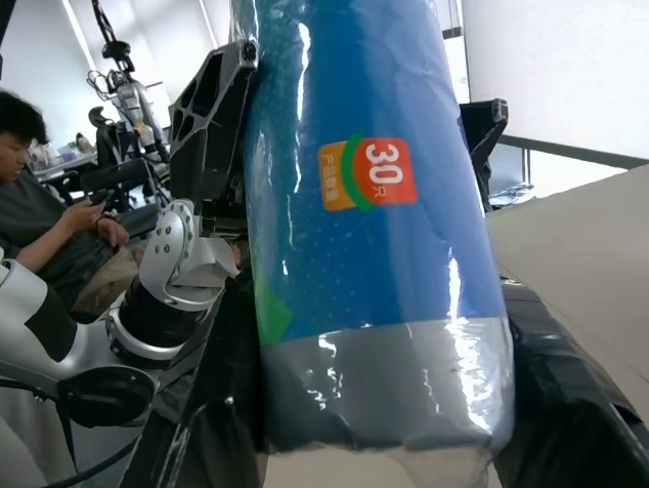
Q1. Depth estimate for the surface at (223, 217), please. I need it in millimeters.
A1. 108

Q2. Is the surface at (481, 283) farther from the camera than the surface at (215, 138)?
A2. No.

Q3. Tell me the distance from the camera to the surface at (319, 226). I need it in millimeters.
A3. 62

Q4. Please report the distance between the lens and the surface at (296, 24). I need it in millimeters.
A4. 77

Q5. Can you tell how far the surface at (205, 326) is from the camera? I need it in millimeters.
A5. 69

